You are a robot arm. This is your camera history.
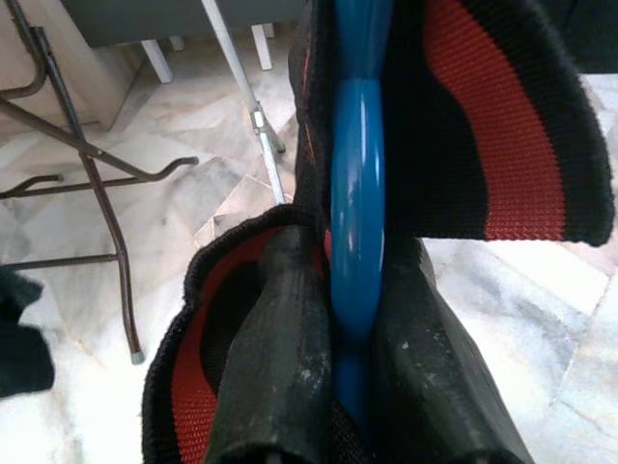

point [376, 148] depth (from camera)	6 centimeters
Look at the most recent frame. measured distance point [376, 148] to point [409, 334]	3 centimeters
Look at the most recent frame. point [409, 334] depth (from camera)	6 centimeters
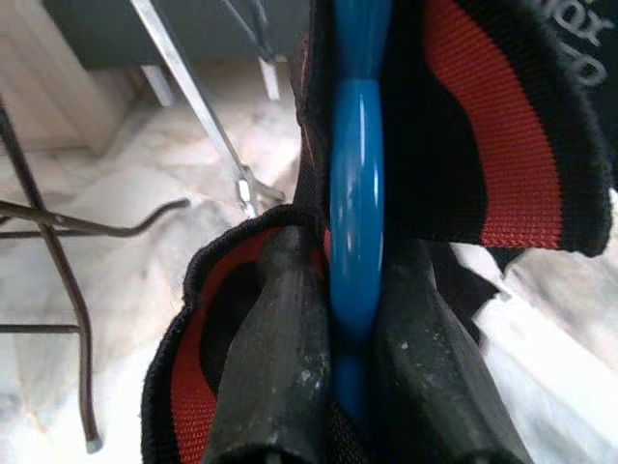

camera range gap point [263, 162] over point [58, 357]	30 centimeters
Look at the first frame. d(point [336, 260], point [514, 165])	3 centimeters
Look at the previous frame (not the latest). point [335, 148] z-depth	7 centimeters
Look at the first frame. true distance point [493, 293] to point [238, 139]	83 centimeters
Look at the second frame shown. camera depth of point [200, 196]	107 centimeters
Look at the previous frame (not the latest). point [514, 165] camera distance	6 centimeters
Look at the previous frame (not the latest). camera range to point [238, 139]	121 centimeters
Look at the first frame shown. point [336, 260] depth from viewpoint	6 centimeters
